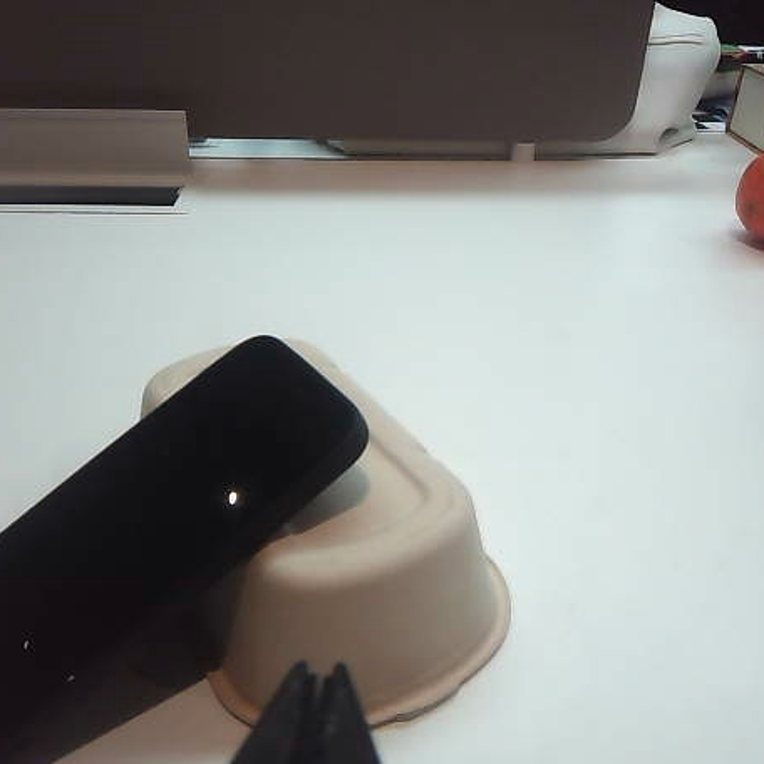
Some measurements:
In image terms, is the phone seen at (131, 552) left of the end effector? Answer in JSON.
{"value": true}
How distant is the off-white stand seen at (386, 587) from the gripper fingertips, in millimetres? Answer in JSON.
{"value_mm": 146}
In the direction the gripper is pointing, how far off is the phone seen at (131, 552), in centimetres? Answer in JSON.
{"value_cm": 11.8}
